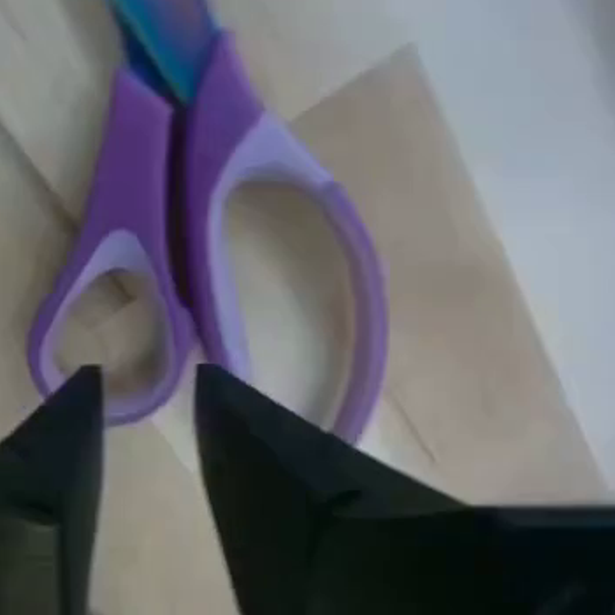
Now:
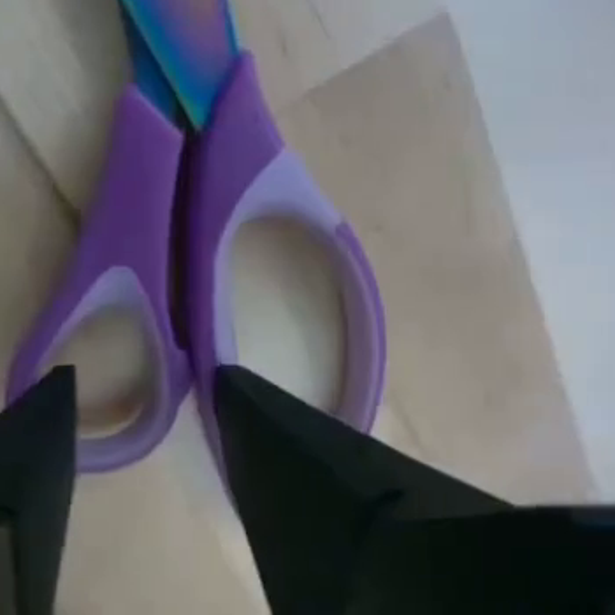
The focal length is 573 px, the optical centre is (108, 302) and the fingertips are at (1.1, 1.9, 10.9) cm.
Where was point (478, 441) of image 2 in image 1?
[483, 439]
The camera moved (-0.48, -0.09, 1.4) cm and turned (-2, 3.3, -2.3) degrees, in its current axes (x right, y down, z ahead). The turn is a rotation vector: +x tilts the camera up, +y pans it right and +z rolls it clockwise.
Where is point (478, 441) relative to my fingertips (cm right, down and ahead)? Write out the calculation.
Match in image 1: (483, 439)
Lens distortion: small
Without the rotation = (483, 439) rotated by (2, -3.3, 2.3) degrees = (430, 427)
Disparity in x = 430 - 478 = -48 px
Pixels from centre = 430 - 108 = 322 px
Depth = (focal length · move right - pixels from centre · move ahead) / disparity = (573 · (-0.48) - 322 · 1.4) / (-48) = (-275.04 - 450.8) / (-48) = -725.84 / (-48) = 15.1 cm
Right of the camera ≈ 9.9 cm
Down from the camera ≈ 3.7 cm
From the fingertips = (right, down, depth) - fingertips = (9.9, 3.7, 15.1) - (1.1, 1.9, 10.9) = (8.8, 1.8, 4.2) cm
Between the fingers? no
